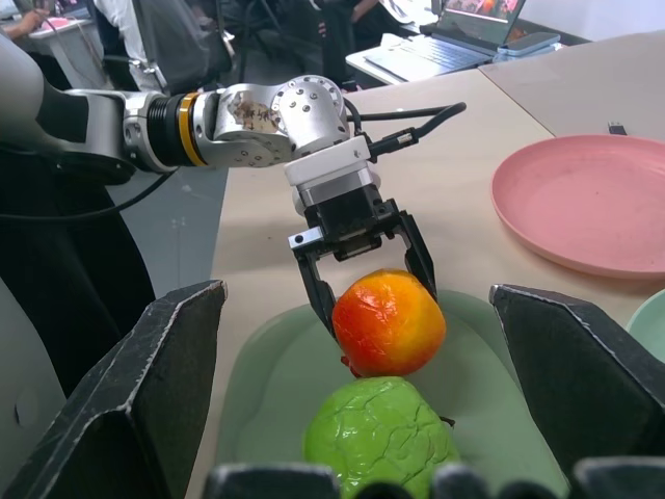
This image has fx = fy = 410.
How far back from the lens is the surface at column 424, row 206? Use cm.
Approximately 41.3 centimeters.

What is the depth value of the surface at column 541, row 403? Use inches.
Approximately 3.2 inches.

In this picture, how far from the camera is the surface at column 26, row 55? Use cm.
Approximately 27.8 centimeters.

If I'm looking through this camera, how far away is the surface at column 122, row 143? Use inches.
Approximately 13.1 inches.

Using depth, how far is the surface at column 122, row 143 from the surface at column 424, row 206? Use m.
Approximately 0.280 meters.

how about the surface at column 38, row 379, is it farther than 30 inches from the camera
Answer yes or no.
No.

